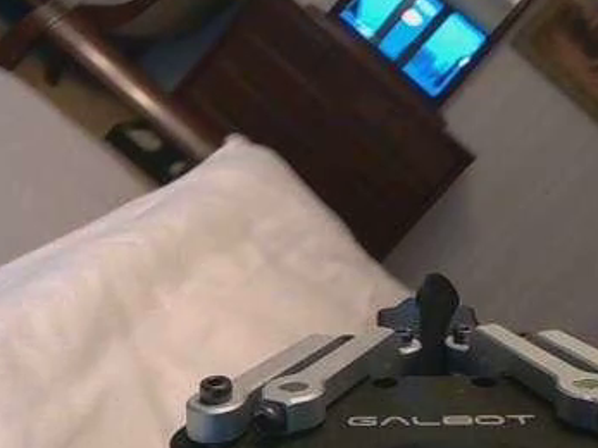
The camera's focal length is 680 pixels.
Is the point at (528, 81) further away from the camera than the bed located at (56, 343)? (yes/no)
Yes.
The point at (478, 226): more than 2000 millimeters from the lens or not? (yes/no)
Yes.
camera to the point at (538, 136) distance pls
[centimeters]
Around 317.8 centimeters.
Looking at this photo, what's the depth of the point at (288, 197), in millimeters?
Somewhere near 1284 millimeters.
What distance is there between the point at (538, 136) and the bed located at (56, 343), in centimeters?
About 298.3 centimeters, straight-line.
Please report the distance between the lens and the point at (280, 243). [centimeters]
I'd say 107.0 centimeters.
